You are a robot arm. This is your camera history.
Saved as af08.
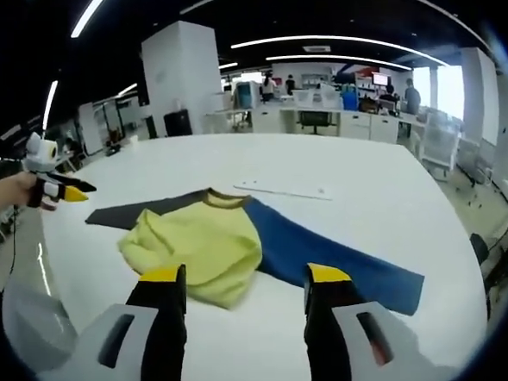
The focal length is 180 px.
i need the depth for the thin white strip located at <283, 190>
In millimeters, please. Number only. 502
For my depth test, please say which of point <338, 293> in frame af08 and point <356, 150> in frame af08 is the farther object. point <356, 150> in frame af08
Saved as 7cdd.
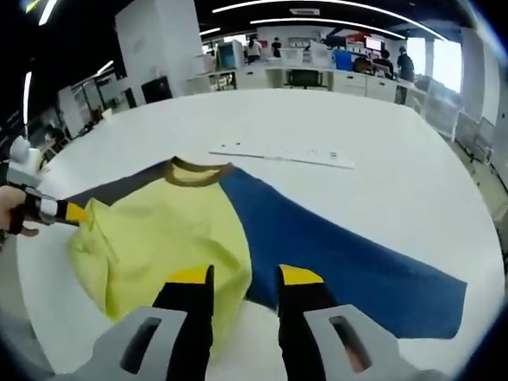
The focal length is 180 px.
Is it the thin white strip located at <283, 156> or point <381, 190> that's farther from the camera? thin white strip located at <283, 156>
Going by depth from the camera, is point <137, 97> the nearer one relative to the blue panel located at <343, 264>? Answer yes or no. No.
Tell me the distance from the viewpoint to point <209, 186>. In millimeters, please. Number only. 288
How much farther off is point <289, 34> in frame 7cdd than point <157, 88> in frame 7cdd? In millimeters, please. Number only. 2432
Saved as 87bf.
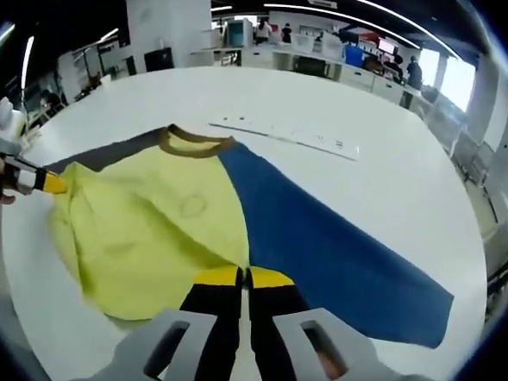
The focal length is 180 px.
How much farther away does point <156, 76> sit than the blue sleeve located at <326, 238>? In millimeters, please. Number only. 564
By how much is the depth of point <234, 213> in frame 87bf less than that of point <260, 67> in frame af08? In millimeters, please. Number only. 5446
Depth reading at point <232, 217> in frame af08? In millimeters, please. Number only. 413
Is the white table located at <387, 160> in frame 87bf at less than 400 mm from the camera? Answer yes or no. Yes.
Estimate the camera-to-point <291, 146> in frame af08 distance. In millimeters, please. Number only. 807
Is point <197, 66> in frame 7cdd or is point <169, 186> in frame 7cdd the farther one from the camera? point <197, 66> in frame 7cdd
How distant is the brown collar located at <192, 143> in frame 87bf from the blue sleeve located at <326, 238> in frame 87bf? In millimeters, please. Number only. 246
